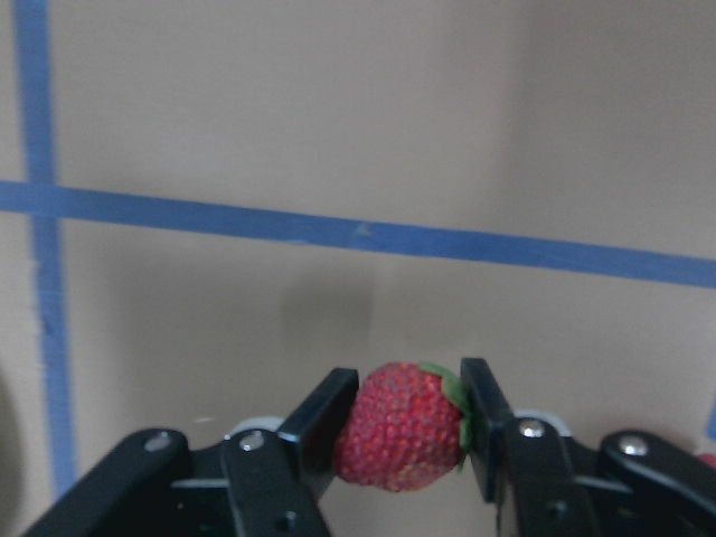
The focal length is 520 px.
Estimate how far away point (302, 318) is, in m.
0.175
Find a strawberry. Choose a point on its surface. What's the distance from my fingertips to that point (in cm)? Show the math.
Where the fingertips would meet: at (404, 393), depth ~ 15.9 cm
Strawberry: at (404, 435), depth ~ 13.9 cm
Ahead = object depth - fingertip depth = 13.9 - 15.9 = -2.0 cm
Right of the fingertips ~ -0.2 cm
Down from the fingertips ~ 0.6 cm
Straight-line distance = sqrt(ahead**2 + right**2 + down**2) = sqrt((-2.0)**2 + (-0.2)**2 + 0.6**2) = 2.1 cm
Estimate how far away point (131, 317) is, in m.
0.172
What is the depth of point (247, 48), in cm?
15.1
